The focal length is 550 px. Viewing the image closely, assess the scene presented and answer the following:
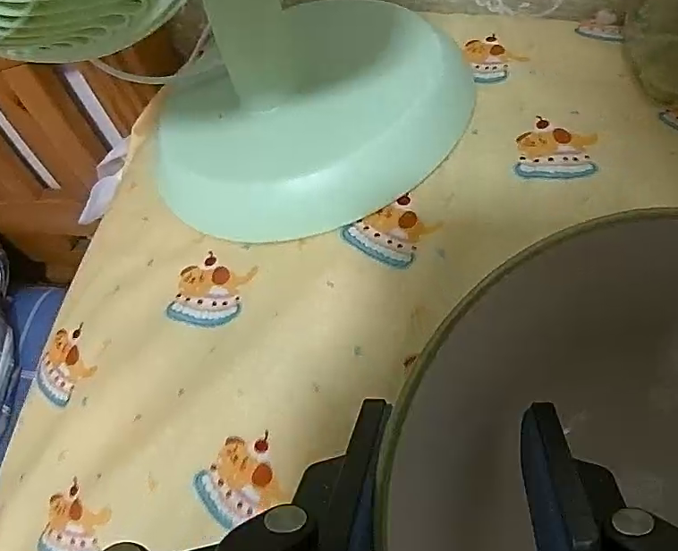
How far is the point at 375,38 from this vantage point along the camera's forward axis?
0.268 metres

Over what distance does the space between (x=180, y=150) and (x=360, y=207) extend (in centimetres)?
10.2

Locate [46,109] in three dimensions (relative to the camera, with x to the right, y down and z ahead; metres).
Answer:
(-0.283, -0.150, 0.451)

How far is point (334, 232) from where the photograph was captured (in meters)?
0.231

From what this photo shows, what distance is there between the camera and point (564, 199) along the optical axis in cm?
21.2

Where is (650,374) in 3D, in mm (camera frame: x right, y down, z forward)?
(80, 26, 125)

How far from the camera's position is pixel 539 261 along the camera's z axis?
112mm

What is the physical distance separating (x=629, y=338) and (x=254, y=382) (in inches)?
5.28

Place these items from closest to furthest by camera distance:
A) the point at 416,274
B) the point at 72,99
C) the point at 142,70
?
the point at 416,274 < the point at 142,70 < the point at 72,99

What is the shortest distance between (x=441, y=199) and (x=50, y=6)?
16.8cm

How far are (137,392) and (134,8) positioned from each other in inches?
5.74

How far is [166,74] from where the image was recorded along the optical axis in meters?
0.383

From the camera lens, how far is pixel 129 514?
18.7 cm

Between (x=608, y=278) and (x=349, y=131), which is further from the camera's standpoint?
(x=349, y=131)

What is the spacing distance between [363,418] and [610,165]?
174 millimetres

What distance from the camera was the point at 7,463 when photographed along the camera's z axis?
0.212 meters

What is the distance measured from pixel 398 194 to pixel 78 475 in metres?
0.182

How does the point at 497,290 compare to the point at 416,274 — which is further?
the point at 416,274

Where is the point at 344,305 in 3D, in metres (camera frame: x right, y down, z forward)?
(0.002, 0.011, 0.211)

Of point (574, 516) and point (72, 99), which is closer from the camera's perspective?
point (574, 516)

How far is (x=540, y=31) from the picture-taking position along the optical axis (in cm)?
27.5

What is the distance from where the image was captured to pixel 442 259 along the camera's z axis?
211 millimetres

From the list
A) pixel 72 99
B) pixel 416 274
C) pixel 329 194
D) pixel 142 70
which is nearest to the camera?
pixel 416 274
